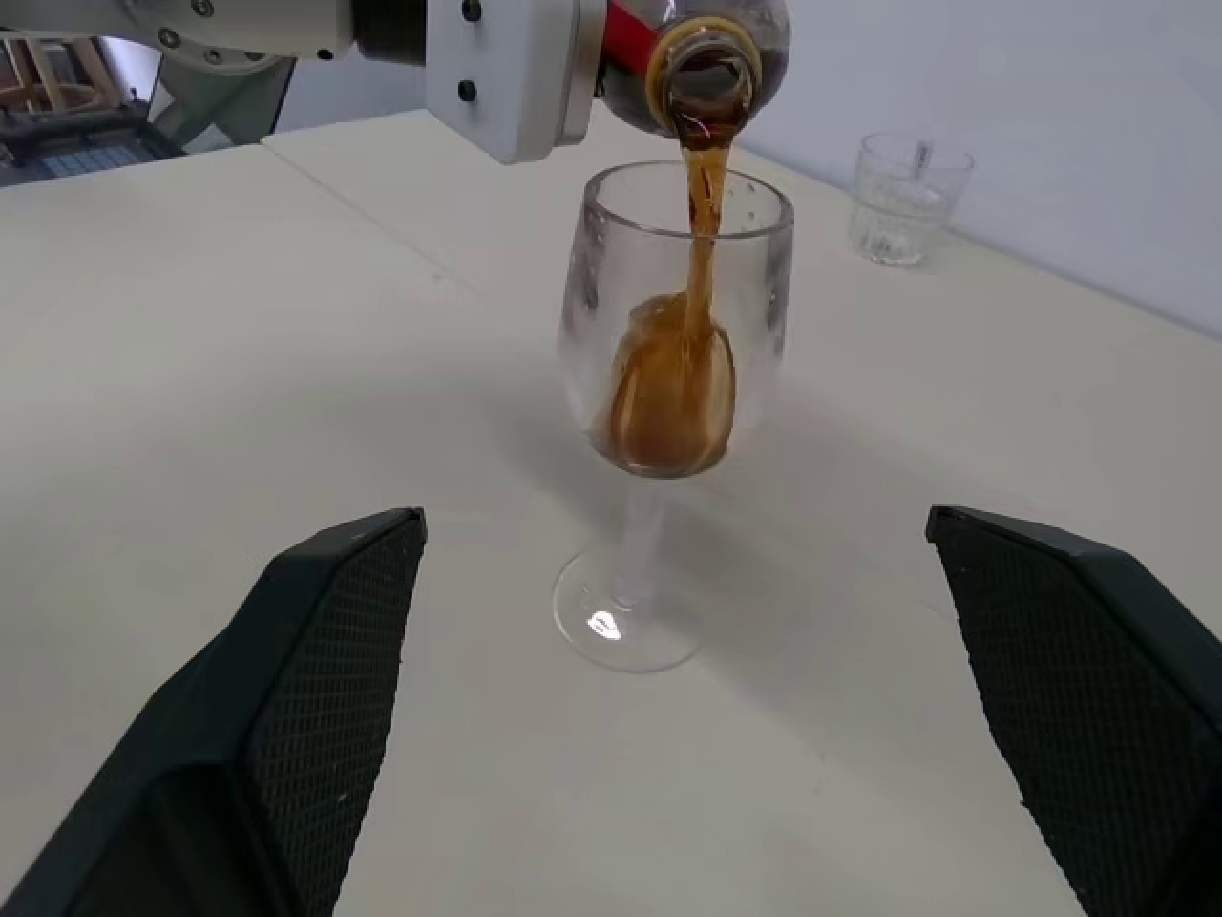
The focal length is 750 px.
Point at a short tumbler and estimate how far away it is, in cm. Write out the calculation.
Position in the image: (909, 191)
Edges: (884, 265), (921, 139)
Span in the image = sqrt((921 - 884)**2 + (265 - 139)**2) = 131 px
Physical span ~ 10.4 cm
Depth = focal length * physical span / span in the image = 750 * 10.4 / 131 = 59.5 cm
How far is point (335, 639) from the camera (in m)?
0.072
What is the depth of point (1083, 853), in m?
0.072
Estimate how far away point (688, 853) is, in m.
0.250
